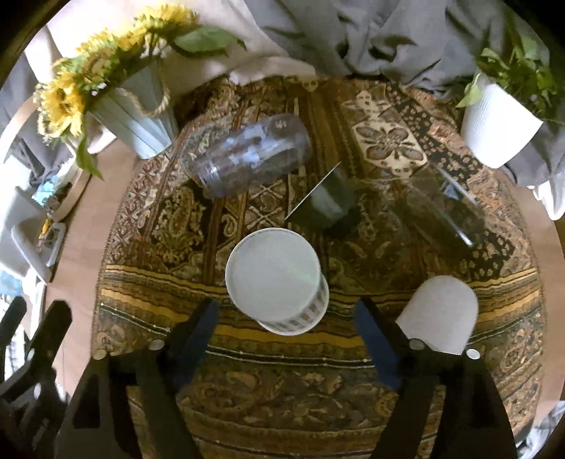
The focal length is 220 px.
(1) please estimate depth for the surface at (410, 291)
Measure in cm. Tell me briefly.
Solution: Estimated at 18.4 centimeters.
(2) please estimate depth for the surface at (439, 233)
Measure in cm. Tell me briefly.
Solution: Estimated at 17.4 centimeters.
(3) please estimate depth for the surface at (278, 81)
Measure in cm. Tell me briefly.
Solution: Estimated at 33.7 centimeters.
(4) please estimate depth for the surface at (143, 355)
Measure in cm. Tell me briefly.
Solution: Estimated at 6.2 centimeters.
